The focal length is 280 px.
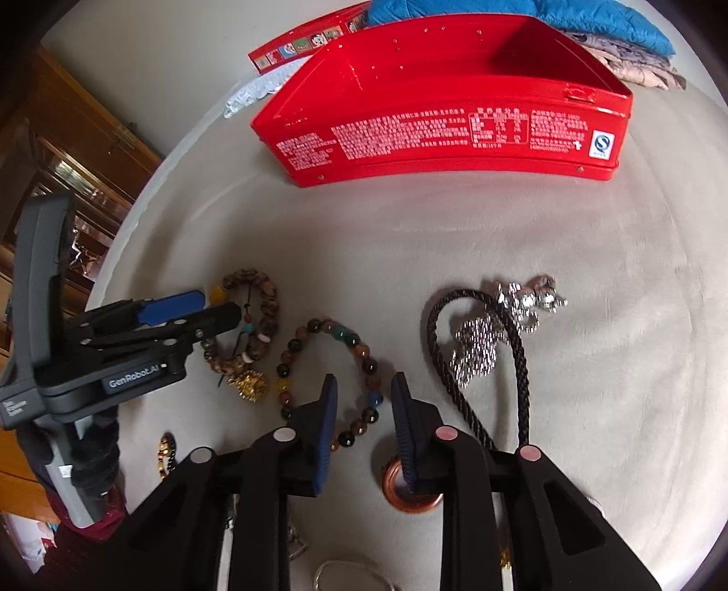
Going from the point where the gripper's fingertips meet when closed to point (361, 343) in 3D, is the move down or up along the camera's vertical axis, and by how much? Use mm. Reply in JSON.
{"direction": "up", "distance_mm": 20}

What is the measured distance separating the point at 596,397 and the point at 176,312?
0.883ft

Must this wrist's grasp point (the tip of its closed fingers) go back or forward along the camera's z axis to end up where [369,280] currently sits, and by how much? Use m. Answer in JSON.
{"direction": "forward", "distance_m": 0.020}

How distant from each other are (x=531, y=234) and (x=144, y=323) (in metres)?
0.26

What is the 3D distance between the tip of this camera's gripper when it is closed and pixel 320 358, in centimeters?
3.0

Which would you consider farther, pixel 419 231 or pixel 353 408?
pixel 419 231

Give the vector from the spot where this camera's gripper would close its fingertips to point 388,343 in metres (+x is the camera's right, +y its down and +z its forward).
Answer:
(0.011, -0.020, 0.003)

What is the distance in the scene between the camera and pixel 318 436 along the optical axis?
0.07 metres

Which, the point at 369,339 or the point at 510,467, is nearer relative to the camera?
the point at 510,467

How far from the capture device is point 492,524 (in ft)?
0.13

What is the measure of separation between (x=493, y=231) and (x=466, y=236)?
0.050 feet

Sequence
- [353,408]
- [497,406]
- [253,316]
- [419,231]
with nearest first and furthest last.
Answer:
[497,406], [353,408], [419,231], [253,316]

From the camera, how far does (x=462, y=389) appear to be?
11.2cm

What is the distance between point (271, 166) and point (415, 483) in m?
0.27

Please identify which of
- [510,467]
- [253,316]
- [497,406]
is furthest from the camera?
[253,316]

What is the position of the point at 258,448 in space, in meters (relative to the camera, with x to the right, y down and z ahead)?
(-0.029, 0.038, 0.066)

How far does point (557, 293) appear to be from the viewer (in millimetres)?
110

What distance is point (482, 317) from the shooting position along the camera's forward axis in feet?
0.39

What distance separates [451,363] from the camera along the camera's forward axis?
0.12 meters

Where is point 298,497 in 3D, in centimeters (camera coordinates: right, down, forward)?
(-3.4, 9.7, 11.8)

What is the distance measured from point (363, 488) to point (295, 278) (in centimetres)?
12.5

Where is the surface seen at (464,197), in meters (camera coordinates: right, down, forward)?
(0.059, -0.065, 0.146)

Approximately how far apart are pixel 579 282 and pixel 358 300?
116 mm

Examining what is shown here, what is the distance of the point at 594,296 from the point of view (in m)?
0.10

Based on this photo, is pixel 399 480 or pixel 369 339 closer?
pixel 399 480

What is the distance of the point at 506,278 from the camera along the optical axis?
12.2cm

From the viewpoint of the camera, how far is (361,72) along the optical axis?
261mm
